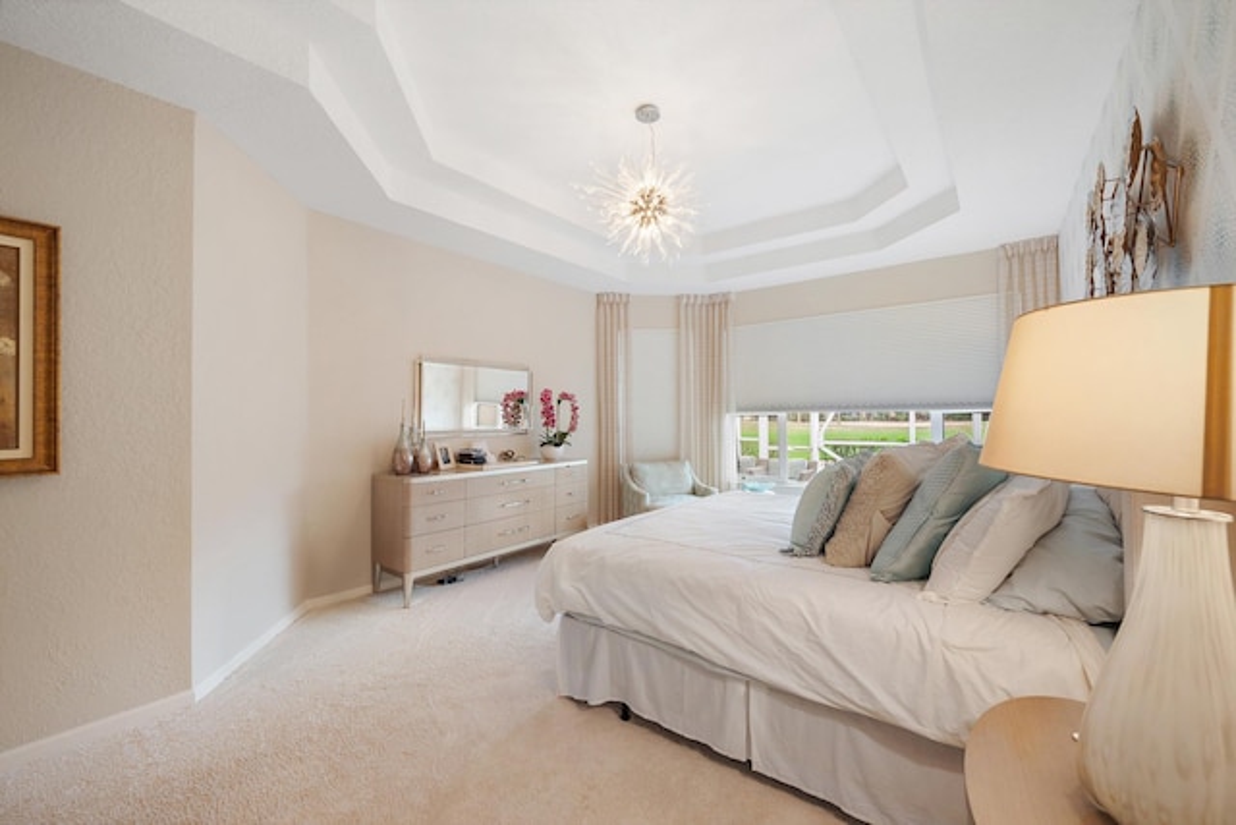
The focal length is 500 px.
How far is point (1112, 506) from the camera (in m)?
1.716
